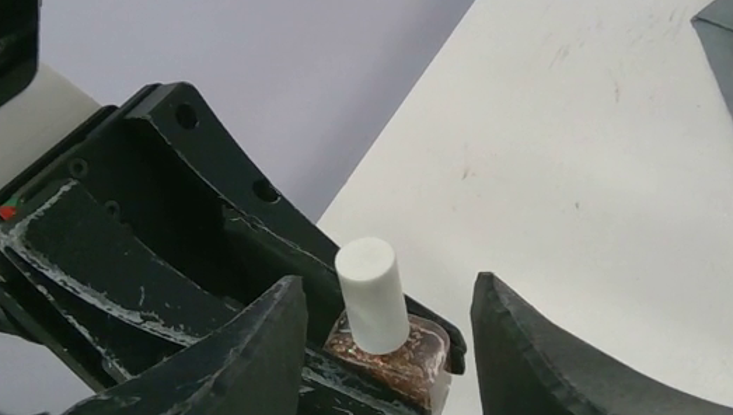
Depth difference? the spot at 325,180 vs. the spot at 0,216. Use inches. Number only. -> 24.2
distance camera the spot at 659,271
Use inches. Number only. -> 17.5
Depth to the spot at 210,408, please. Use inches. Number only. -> 2.9
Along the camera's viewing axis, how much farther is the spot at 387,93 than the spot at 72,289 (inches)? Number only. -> 24.7
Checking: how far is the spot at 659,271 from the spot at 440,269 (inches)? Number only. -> 7.9
